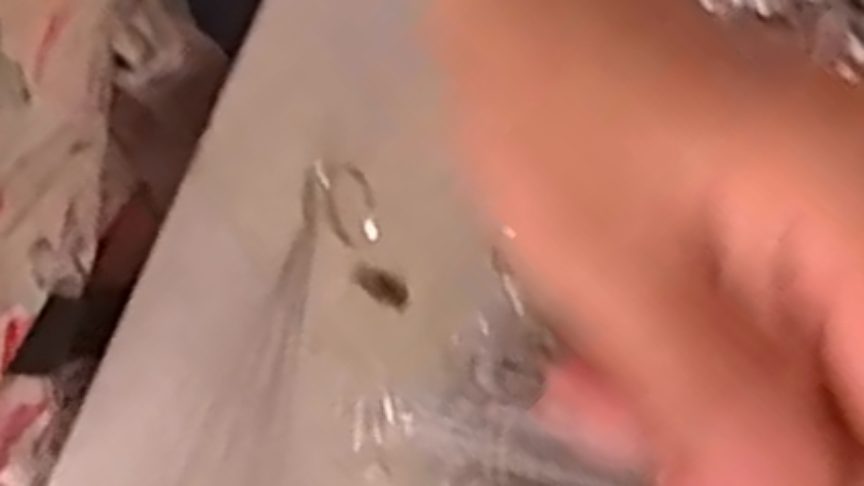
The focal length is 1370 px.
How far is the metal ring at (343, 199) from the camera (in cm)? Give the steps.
Opposite edges: (337, 161), (360, 249)
Actual size ≈ 2.7 cm
Size in pixels = √((360 - 337)² + (249 - 161)²) = 91 px
Distance = focal length × actual size / size in pixels = 1370 × 2.7 / 91 = 40.6 cm
